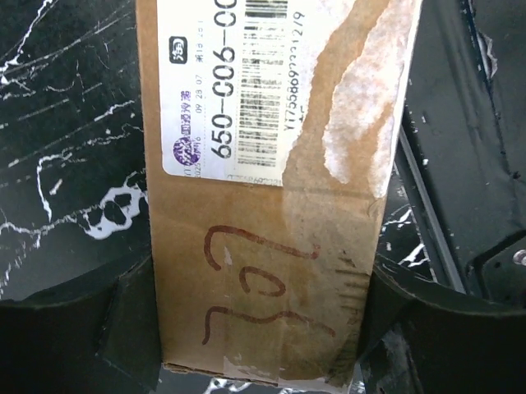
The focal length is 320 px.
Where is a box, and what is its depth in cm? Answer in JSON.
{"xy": [263, 164], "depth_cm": 8.9}
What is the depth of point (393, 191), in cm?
23.7
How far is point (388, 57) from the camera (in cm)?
7.8
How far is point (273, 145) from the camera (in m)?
0.088
